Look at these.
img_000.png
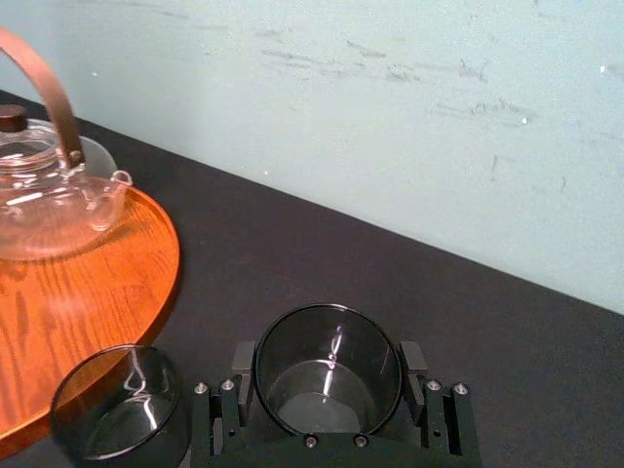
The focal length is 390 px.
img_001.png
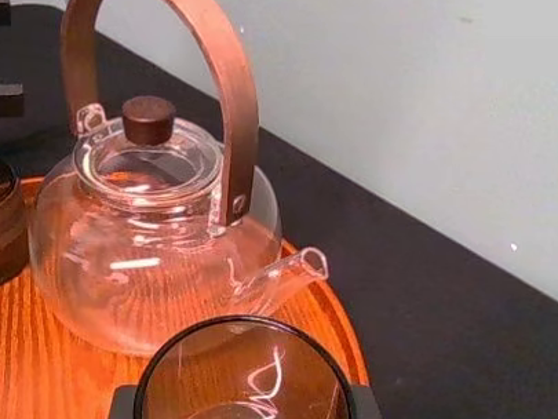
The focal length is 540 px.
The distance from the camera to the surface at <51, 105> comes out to 52.7 centimeters.
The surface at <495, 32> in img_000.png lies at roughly 31.7 centimeters from the camera.
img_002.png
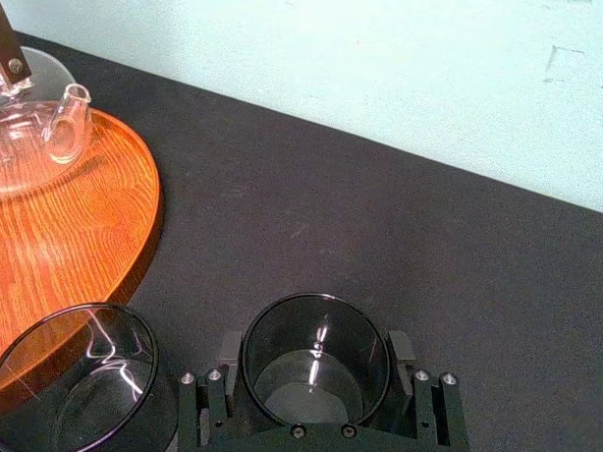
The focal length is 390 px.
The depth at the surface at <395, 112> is 37.5 centimeters.
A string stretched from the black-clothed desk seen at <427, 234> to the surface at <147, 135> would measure 28.2 centimeters.
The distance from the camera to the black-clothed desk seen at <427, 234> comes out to 30.8 centimeters.
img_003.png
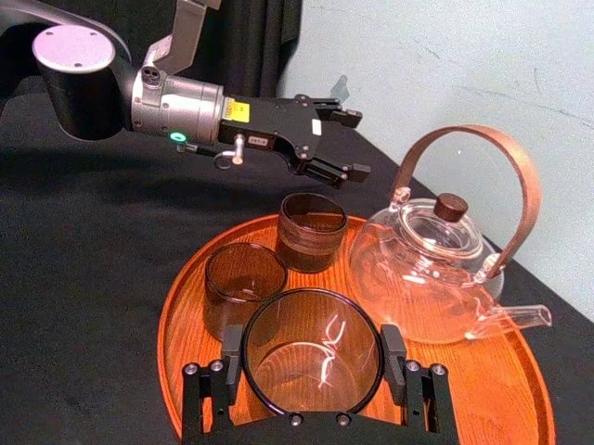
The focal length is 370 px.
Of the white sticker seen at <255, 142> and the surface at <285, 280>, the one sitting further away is the white sticker seen at <255, 142>.
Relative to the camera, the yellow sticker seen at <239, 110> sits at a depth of 35.5 centimeters.
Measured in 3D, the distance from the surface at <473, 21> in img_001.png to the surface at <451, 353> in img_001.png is 20.6 centimeters.
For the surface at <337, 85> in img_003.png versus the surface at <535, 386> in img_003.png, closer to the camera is the surface at <535, 386> in img_003.png.
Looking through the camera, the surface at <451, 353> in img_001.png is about 32.4 centimeters away.
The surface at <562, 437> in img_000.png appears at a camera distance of 27.8 centimeters.
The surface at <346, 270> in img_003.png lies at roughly 40.5 centimeters from the camera.
